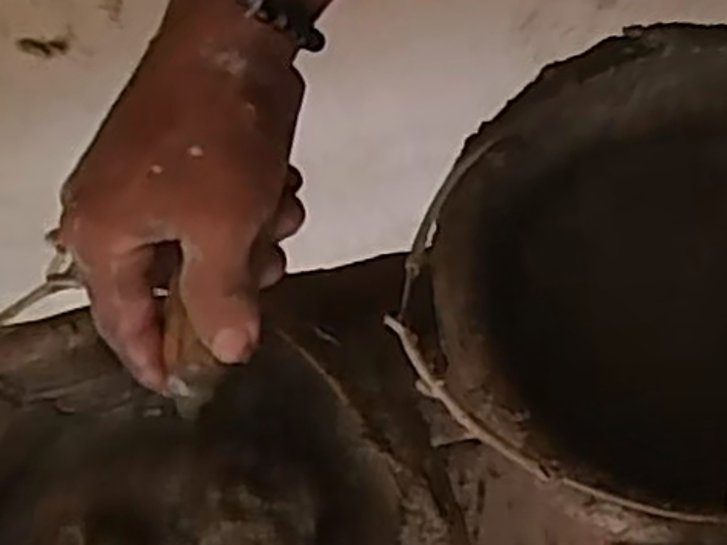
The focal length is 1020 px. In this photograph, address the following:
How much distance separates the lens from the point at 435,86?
1.114 metres

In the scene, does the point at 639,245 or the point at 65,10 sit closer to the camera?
the point at 639,245

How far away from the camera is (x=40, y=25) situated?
2.951 ft

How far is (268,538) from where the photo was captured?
1.291 ft

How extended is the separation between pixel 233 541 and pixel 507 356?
0.204 metres

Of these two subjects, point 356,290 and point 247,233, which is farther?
point 356,290

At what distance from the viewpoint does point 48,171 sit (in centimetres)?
115.9

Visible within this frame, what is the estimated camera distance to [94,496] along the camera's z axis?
40.9cm

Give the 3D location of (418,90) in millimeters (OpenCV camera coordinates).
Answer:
(59, -197, 1105)

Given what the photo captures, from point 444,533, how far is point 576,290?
0.591 ft

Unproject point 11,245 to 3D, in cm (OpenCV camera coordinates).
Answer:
(-40.9, -3.5, 131.7)

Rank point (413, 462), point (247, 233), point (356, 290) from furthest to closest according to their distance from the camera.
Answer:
point (356, 290)
point (413, 462)
point (247, 233)

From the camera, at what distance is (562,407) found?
546 mm

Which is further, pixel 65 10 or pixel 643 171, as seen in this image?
pixel 65 10

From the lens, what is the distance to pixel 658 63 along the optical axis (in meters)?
0.476

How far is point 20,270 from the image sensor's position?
1.374 meters

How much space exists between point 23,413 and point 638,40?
325 mm

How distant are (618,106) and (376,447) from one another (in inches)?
8.05

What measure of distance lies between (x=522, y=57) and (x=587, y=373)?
0.657m

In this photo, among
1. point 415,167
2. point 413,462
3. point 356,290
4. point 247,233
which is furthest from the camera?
point 415,167

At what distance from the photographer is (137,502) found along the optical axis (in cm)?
40.6

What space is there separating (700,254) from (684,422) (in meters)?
0.091

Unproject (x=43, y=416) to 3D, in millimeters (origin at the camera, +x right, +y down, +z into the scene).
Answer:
(-138, 62, 492)
